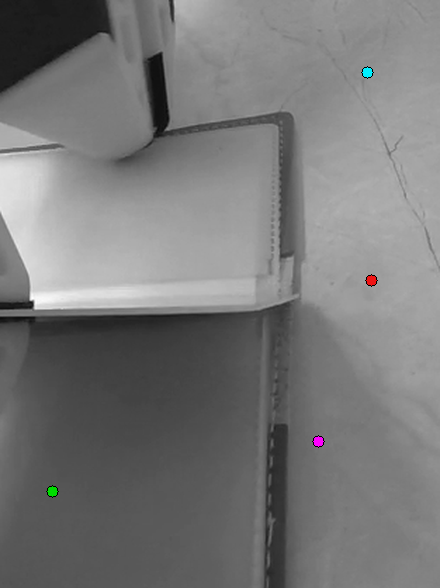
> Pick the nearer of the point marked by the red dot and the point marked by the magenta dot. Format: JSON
{"estimate": "point marked by the magenta dot"}
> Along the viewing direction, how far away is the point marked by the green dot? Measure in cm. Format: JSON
{"estimate_cm": 10}
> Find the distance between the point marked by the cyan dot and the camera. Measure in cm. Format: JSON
{"estimate_cm": 17}
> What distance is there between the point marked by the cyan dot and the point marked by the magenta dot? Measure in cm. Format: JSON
{"estimate_cm": 12}
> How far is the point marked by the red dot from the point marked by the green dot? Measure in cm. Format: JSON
{"estimate_cm": 8}
